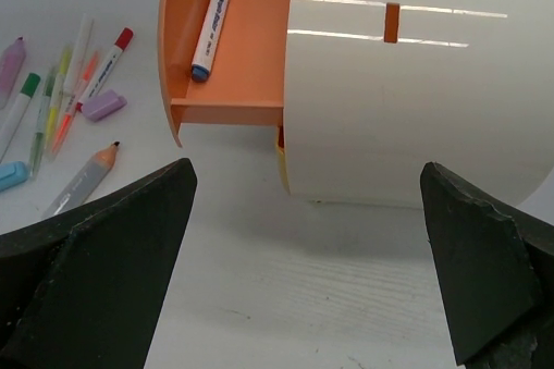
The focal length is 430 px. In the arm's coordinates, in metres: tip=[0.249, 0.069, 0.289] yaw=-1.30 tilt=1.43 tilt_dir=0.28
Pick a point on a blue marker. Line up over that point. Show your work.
Blue marker: at (201, 63)
Spot straight below the gripper: (328, 298)
Error right in the image ≈ -0.078 m
Error up in the image ≈ 0.115 m
Image right, in the arm's axes = (cos(yaw), sin(yaw)) = (cos(-1.30), sin(-1.30)) = (0.267, -0.964)
Image up, in the arm's axes = (-sin(yaw), cos(yaw)) = (0.964, 0.267)
Move = error right × image right + error up × image up = -0.078 × (0.267, -0.964) + 0.115 × (0.964, 0.267) = (0.090, 0.106) m
New position = tip + move = (0.249, 0.069) + (0.090, 0.106) = (0.339, 0.175) m
Length of the move = √(0.090² + 0.106²) = 0.139 m
Lined up before the move (within 0.02 m)? 0.139 ≥ 0.02, so no
